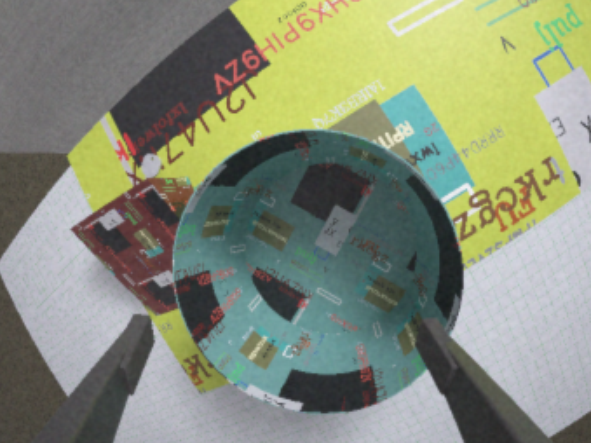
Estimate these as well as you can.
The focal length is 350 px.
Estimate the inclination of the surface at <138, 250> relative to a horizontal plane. 31 degrees
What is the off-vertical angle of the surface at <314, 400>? 6 degrees
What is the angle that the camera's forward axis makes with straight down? 14 degrees
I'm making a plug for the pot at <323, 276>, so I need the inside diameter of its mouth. 18 cm
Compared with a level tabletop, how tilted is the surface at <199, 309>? 84 degrees
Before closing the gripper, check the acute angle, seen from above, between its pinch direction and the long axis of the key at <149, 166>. 73 degrees
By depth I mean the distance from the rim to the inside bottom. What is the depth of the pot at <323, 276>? 11 cm
